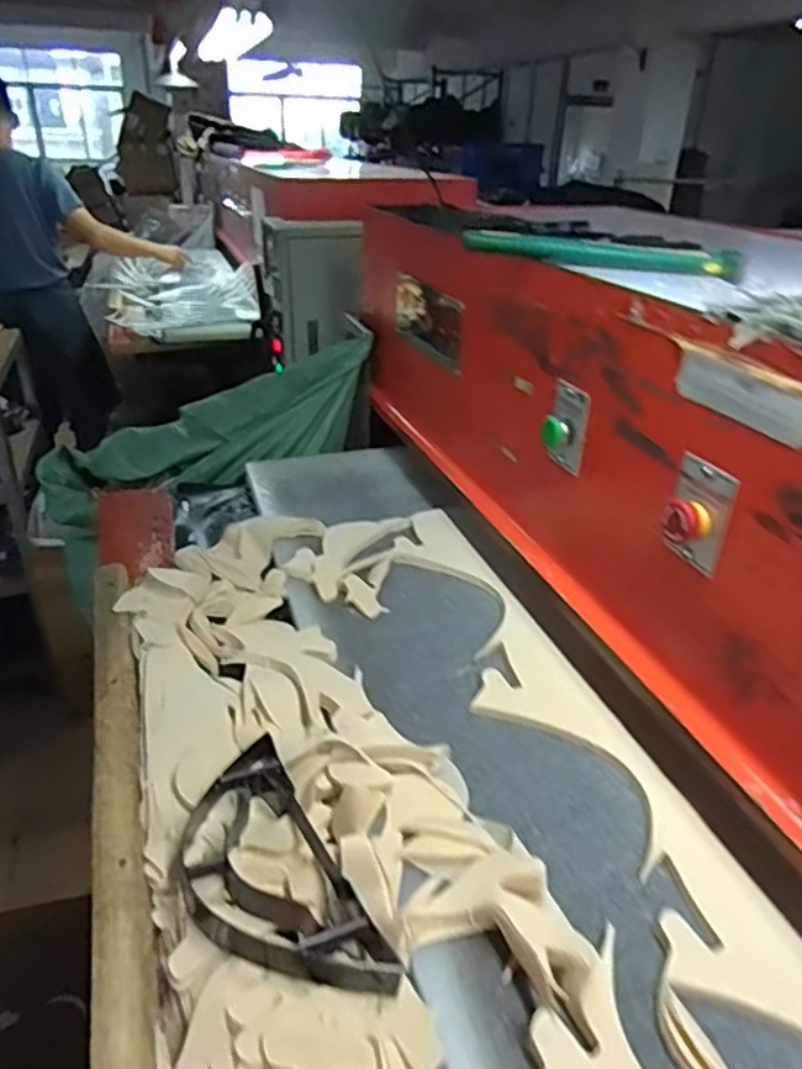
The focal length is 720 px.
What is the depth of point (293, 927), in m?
0.567
